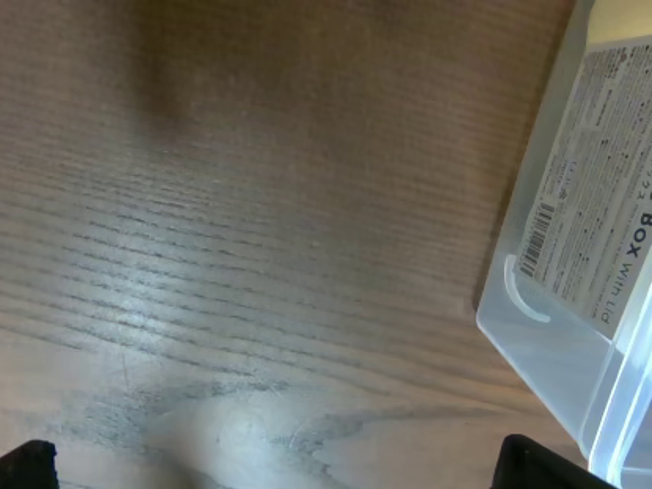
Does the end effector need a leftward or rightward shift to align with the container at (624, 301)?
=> right
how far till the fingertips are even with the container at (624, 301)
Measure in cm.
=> approx. 5.2 cm
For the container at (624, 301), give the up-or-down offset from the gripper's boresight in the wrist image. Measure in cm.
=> 0.7 cm up
